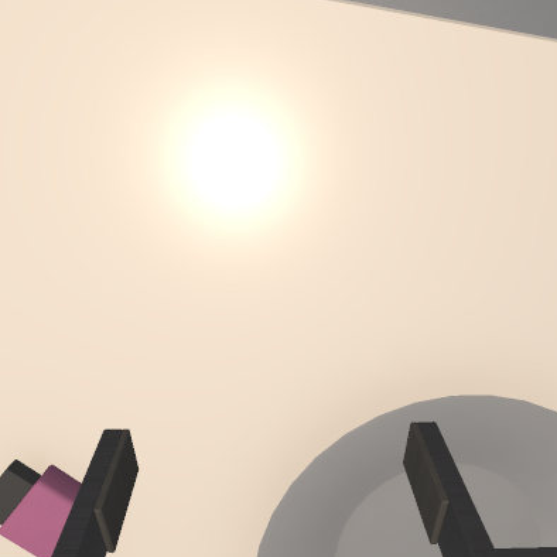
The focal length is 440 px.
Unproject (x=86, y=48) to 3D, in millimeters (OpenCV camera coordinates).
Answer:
(-67, -79, 158)

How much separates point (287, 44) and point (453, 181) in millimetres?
79

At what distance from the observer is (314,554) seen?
0.180 meters

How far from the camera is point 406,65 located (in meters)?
0.167

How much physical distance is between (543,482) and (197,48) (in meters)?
0.219

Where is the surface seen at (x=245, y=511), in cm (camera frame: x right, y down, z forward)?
(-1.4, 10.0, 18.5)

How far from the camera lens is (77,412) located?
0.570 ft

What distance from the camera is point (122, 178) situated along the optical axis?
16.4 cm

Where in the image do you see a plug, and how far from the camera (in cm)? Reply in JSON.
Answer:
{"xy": [31, 506], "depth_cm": 16.3}

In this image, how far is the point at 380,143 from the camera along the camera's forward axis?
16.9 cm

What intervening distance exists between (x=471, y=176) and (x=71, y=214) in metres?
0.151

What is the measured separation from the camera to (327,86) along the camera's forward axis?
165 mm

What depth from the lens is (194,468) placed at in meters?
0.180

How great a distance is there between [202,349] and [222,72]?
10.2 cm

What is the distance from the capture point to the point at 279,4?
6.33 inches
